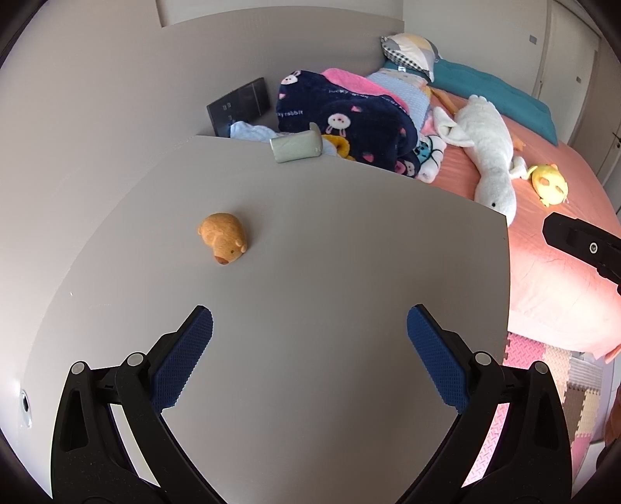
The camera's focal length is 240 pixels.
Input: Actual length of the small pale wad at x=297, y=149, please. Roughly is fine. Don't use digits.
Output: Six centimetres.
